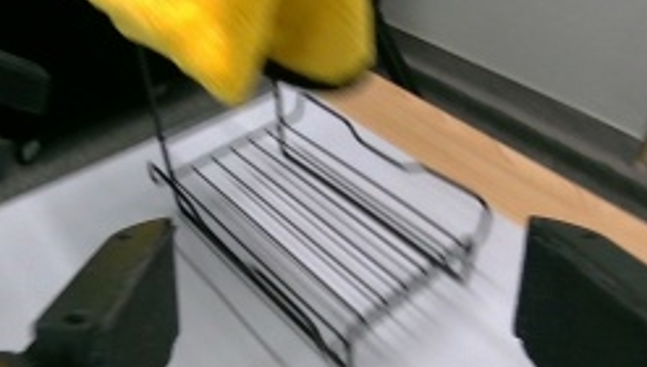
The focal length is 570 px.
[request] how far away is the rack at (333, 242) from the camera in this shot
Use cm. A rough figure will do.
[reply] Approx. 42 centimeters
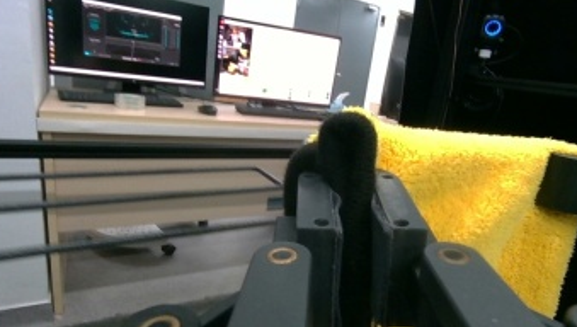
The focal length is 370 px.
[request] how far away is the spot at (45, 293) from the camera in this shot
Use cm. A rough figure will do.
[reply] Approx. 129 centimeters
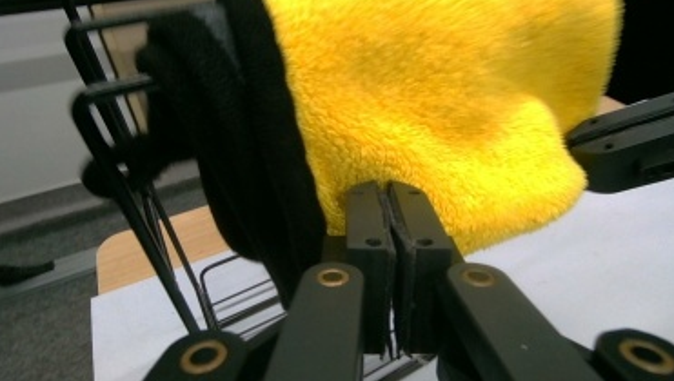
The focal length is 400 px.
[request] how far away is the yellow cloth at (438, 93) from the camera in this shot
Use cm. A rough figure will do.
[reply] Approx. 13 centimeters
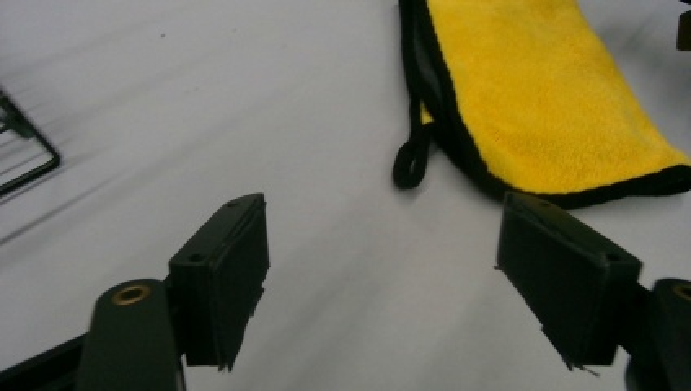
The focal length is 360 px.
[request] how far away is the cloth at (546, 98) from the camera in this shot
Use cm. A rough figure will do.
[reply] Approx. 23 centimeters
